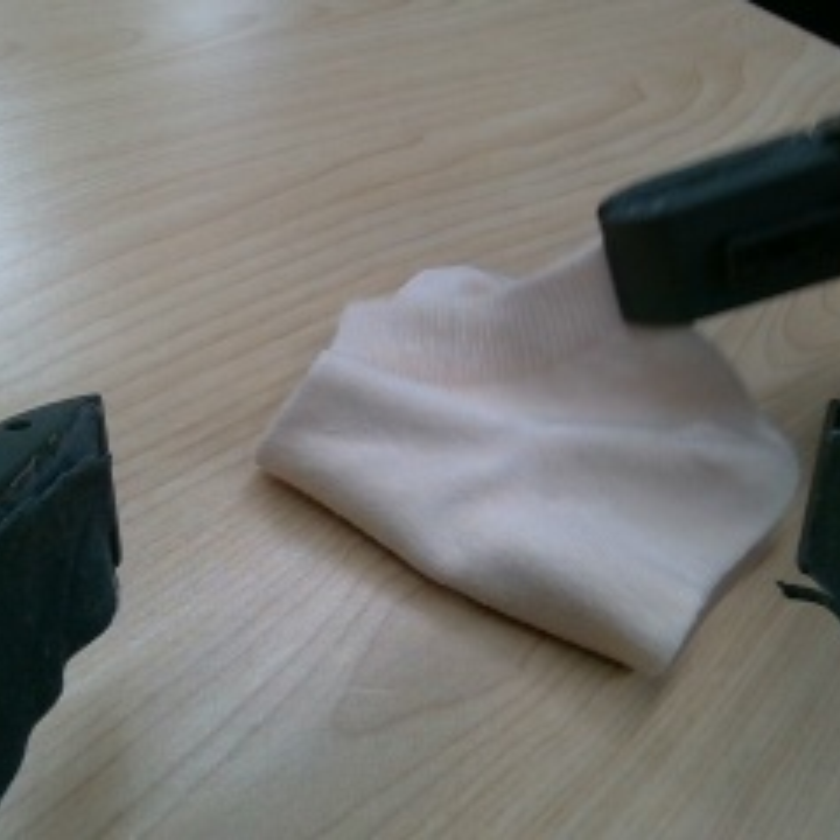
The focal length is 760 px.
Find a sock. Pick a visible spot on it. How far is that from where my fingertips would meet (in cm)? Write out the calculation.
Where the fingertips would meet: pixel (450, 463), depth: about 11.2 cm
Sock: pixel (533, 439), depth: about 14.5 cm
Ahead = object depth - fingertip depth = 14.5 - 11.2 = 3.3 cm
Right of the fingertips: about 1.9 cm
Down from the fingertips: about -0.3 cm
Distance = sqrt(ahead^2 + right^2 + down^2) = sqrt(3.3^2 + 1.9^2 + (-0.3)^2) = 3.8 cm
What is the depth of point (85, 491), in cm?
8.3
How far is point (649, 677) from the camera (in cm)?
13.2
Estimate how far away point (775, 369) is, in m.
0.208
